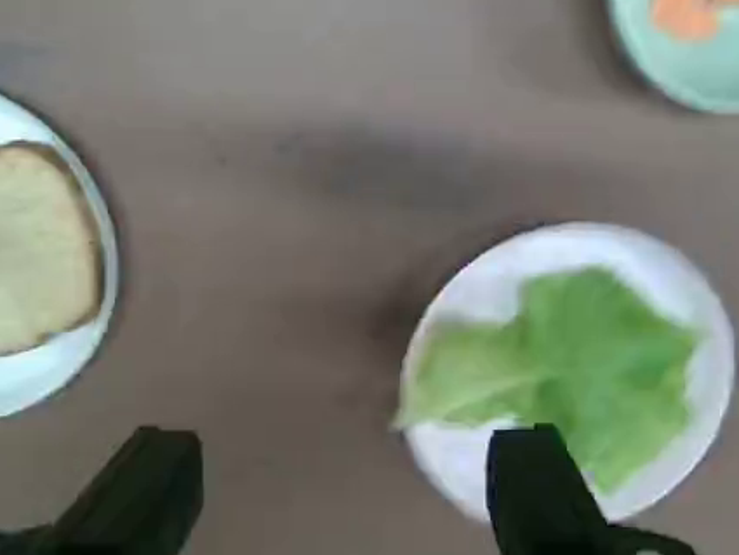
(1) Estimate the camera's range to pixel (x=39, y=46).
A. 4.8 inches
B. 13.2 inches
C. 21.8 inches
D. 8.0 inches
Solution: B
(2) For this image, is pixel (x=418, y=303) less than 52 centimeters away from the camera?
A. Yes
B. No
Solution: A
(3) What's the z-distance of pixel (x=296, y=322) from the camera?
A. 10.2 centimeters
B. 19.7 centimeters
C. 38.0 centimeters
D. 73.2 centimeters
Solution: C
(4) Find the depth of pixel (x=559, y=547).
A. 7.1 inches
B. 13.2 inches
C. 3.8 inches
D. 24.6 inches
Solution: C
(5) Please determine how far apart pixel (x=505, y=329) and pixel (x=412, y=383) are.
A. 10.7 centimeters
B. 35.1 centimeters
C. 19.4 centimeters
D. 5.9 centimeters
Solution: D
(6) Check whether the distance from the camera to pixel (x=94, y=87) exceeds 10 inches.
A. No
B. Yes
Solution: B
